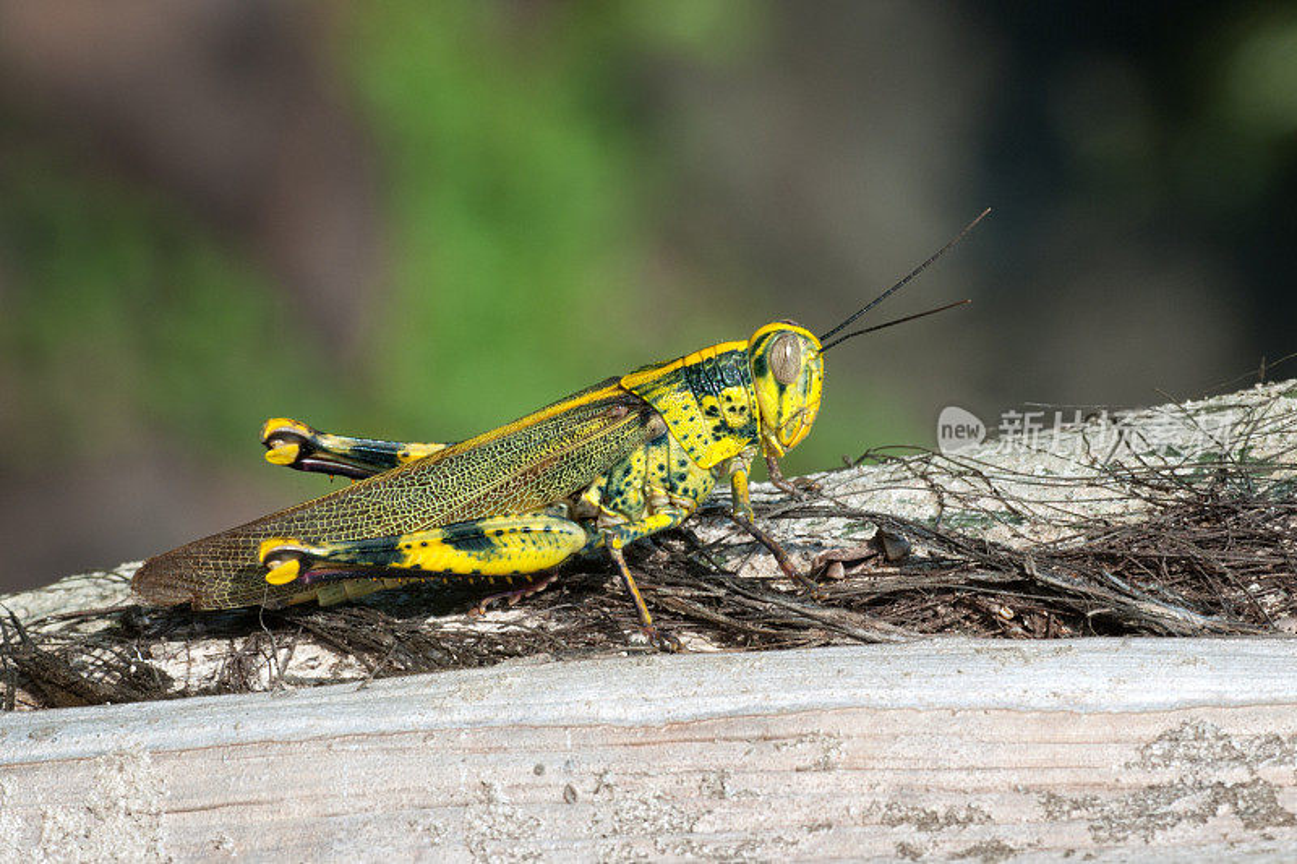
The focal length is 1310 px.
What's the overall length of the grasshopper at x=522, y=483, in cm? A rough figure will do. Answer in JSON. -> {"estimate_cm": 7}
